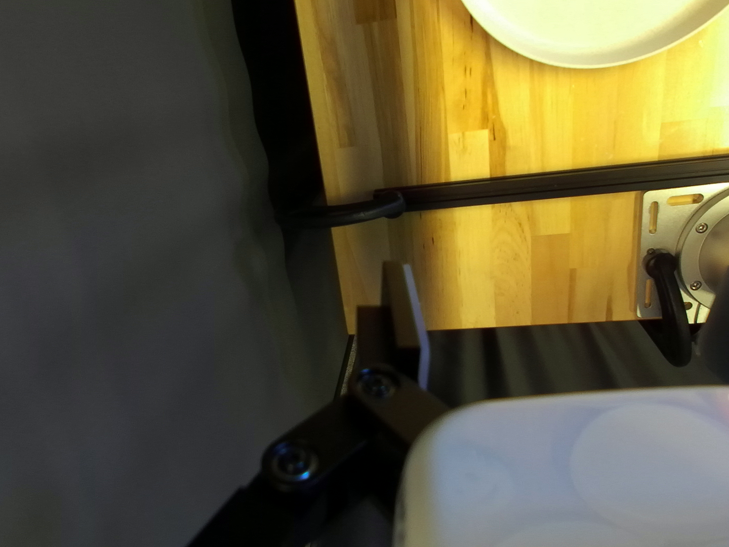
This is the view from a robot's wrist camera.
Operator: Tell me the distance between the camera and the surface at 240,73.
Robot: 56.8 centimeters.
Operator: What's the depth to the surface at 690,494?
Robot: 6.5 centimeters.
Operator: Estimate the distance between the camera and the surface at 609,250.
Robot: 51.7 centimeters.
Operator: Estimate the camera's range to the surface at 33,110.
Robot: 30.0 centimeters.
